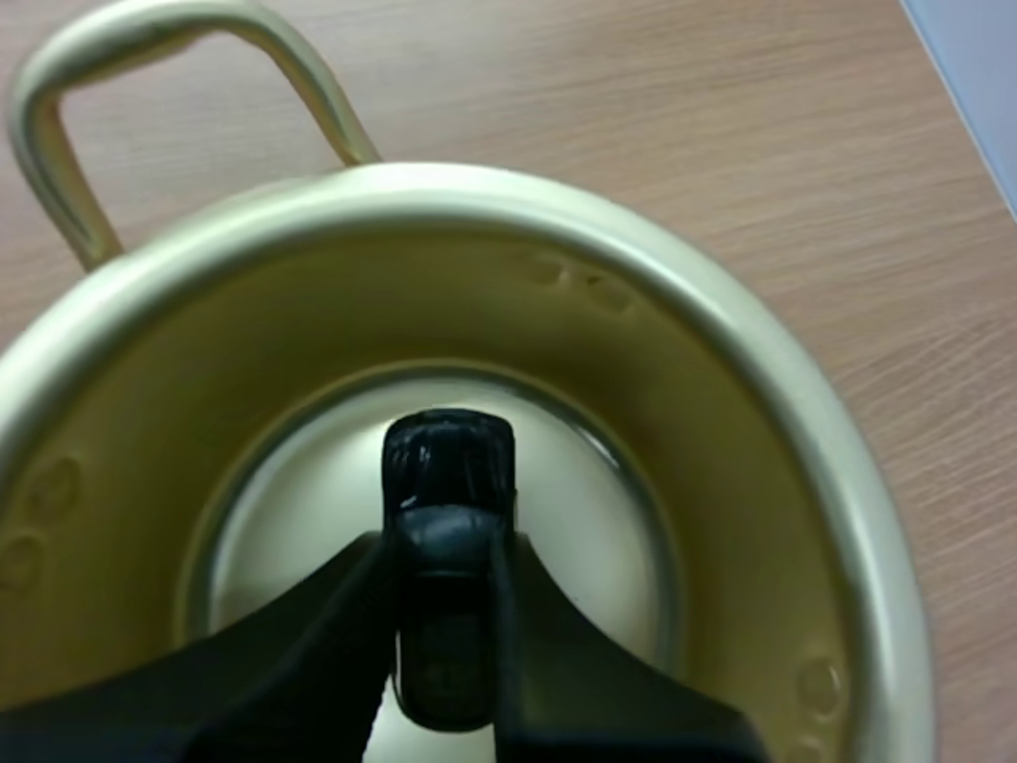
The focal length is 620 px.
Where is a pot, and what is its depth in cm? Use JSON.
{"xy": [199, 404], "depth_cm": 13.4}
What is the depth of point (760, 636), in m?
0.124
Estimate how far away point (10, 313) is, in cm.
17.3
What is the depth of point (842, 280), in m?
0.192
